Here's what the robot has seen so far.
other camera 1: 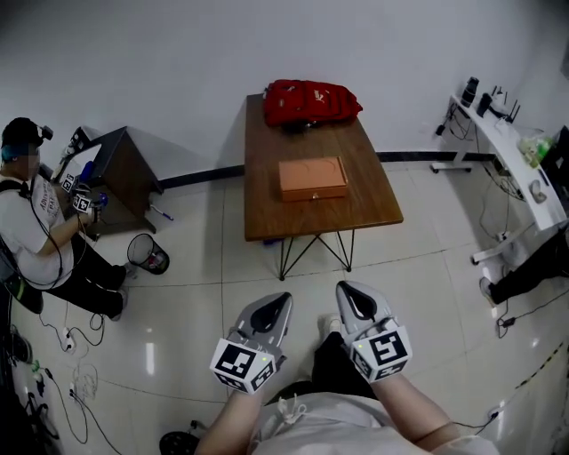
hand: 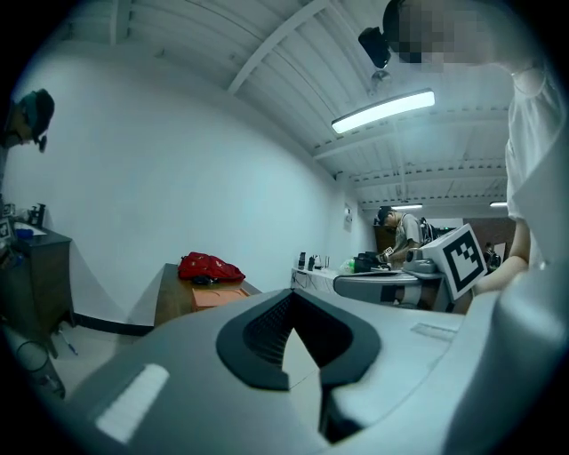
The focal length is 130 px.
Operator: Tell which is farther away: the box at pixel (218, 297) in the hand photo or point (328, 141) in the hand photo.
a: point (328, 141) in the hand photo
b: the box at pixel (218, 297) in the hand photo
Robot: a: point (328, 141) in the hand photo
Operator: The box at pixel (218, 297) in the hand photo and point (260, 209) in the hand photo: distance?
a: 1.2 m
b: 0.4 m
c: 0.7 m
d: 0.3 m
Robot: a: 1.2 m
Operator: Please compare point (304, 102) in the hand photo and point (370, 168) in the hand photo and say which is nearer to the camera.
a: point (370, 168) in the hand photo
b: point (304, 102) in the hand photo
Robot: b: point (304, 102) in the hand photo
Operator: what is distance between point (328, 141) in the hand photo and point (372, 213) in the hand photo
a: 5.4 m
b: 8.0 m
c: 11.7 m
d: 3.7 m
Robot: d: 3.7 m
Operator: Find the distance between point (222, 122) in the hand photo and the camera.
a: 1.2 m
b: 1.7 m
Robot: a: 1.2 m
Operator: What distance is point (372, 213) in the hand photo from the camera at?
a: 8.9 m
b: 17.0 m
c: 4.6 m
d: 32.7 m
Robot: c: 4.6 m
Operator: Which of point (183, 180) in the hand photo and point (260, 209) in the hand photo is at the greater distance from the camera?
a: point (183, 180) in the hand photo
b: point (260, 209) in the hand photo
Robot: b: point (260, 209) in the hand photo
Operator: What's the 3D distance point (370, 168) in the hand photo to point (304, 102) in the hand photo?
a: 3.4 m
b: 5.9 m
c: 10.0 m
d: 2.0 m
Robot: d: 2.0 m
